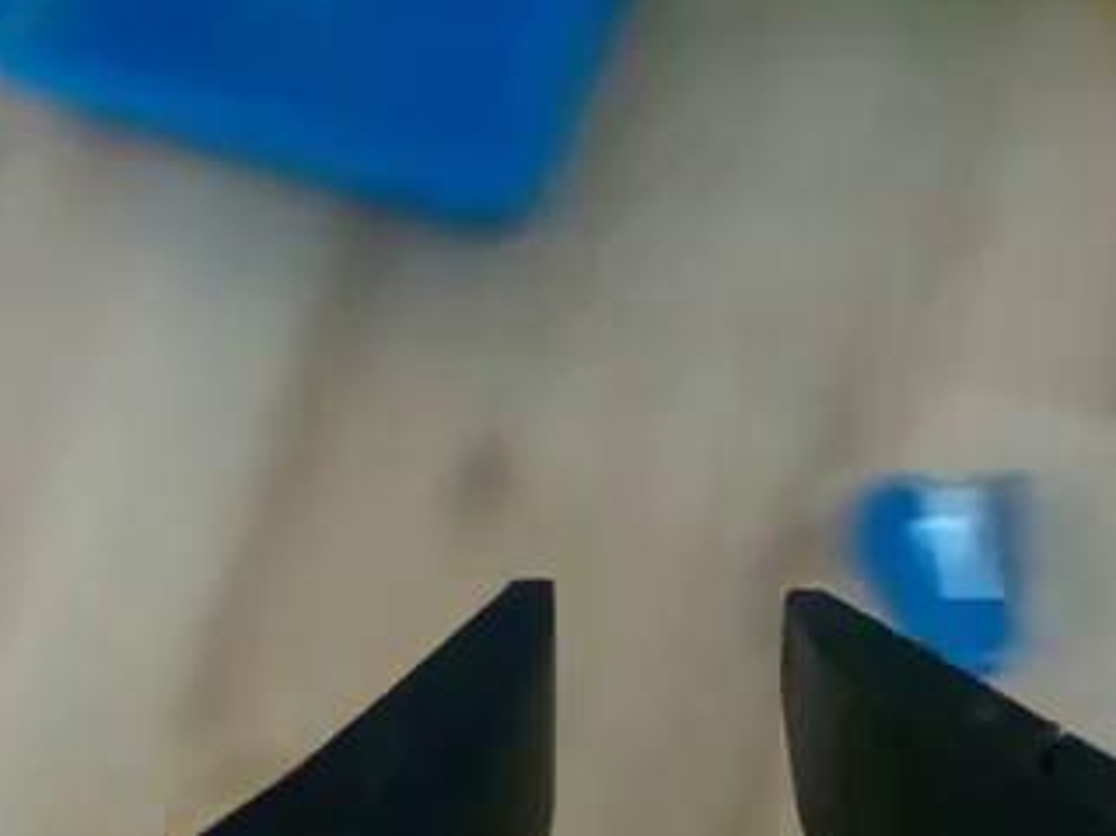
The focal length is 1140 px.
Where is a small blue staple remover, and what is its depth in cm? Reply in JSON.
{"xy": [942, 564], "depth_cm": 21.2}
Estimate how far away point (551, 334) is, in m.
0.238
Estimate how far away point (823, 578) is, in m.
0.221
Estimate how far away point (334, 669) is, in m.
0.229
